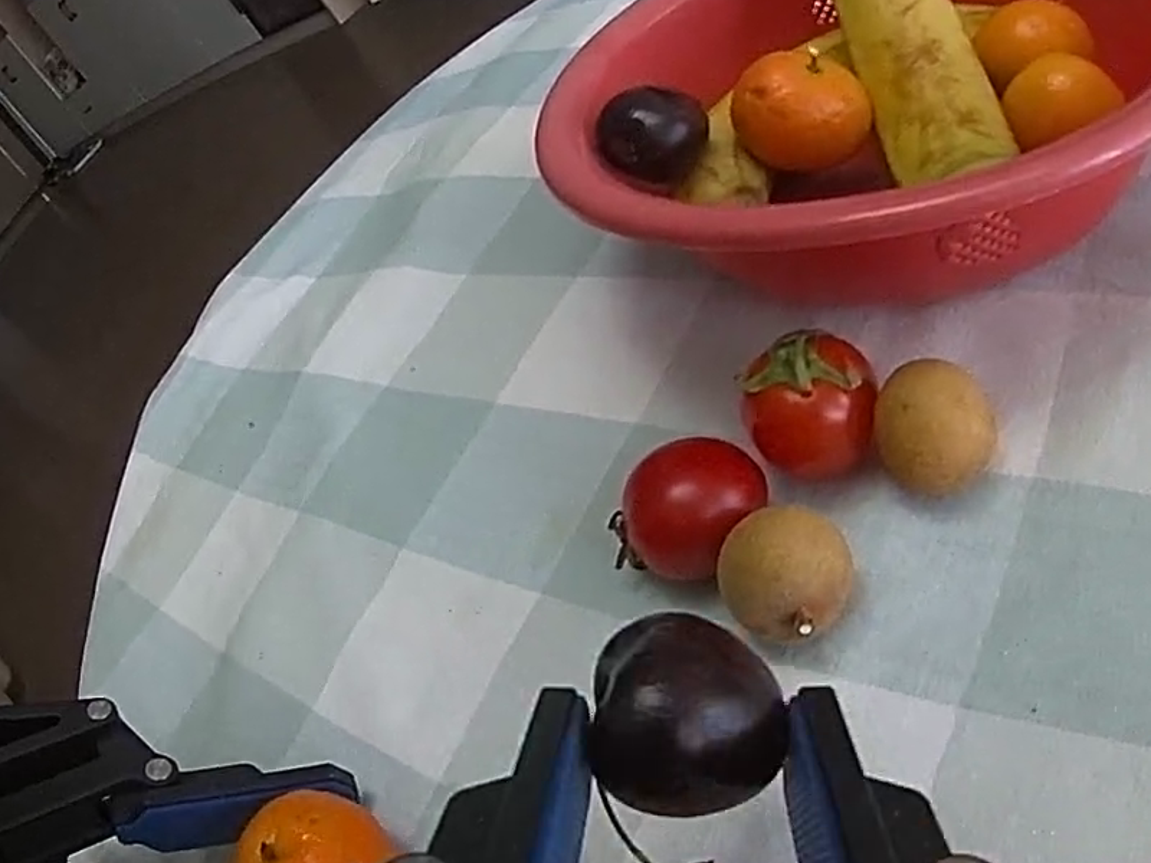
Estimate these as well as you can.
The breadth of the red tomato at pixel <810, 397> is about 0.028 m.
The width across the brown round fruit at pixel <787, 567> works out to 0.026 m.
